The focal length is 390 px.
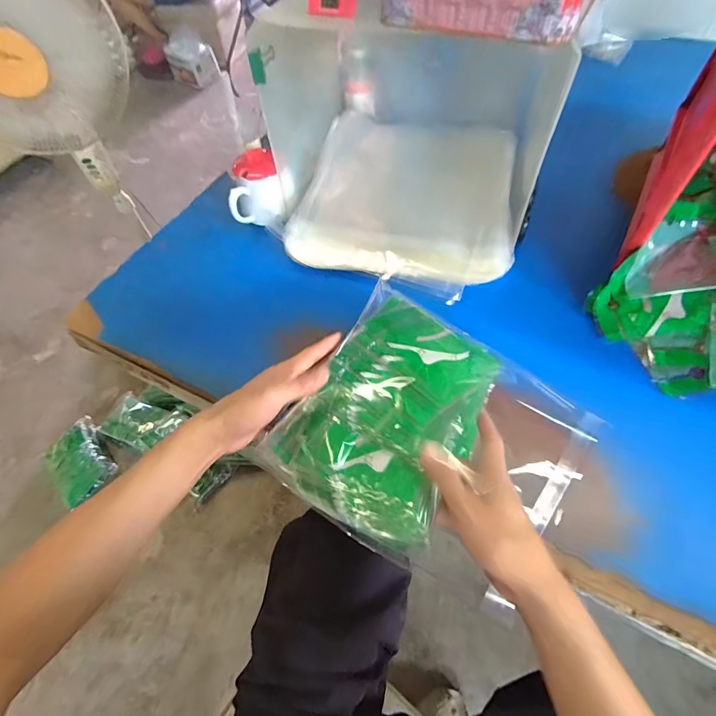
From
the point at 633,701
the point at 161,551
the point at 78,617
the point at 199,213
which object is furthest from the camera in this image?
the point at 161,551

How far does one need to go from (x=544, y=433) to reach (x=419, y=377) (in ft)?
0.824

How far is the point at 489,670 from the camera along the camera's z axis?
2.906 feet

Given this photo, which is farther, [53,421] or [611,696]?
[53,421]

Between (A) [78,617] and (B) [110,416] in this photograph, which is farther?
(B) [110,416]

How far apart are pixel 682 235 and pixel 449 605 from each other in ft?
2.958

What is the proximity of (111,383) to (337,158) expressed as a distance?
1114 mm

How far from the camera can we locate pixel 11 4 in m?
0.721

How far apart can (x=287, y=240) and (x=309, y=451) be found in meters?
0.349

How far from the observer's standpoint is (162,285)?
0.593 meters

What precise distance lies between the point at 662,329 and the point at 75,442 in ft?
4.858

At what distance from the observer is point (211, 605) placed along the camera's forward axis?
1052 mm

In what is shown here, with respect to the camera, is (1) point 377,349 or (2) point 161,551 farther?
(2) point 161,551

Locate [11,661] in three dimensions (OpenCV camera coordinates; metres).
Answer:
(-0.261, 0.229, 0.297)

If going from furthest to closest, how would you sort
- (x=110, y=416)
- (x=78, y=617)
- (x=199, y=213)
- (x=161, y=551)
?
1. (x=110, y=416)
2. (x=161, y=551)
3. (x=199, y=213)
4. (x=78, y=617)

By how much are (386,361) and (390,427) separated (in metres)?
0.074

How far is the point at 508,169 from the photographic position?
2.129 ft

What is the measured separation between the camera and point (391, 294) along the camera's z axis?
517mm

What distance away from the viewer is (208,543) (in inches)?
43.47

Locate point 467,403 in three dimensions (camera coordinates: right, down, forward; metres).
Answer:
(0.119, 0.049, 0.425)

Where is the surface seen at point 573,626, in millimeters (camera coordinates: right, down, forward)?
(151, 187, 275)

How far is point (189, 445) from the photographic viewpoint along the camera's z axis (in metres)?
0.373

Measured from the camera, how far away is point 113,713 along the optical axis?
0.921 m
